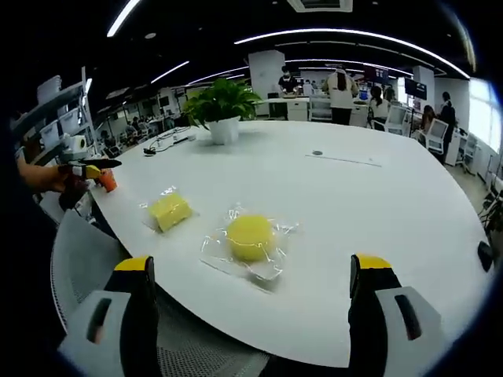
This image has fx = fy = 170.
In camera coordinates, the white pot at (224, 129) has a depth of 74.6 centimetres.
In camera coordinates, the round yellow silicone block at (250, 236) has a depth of 25.2 centimetres.
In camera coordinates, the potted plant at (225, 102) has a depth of 65.0 centimetres.
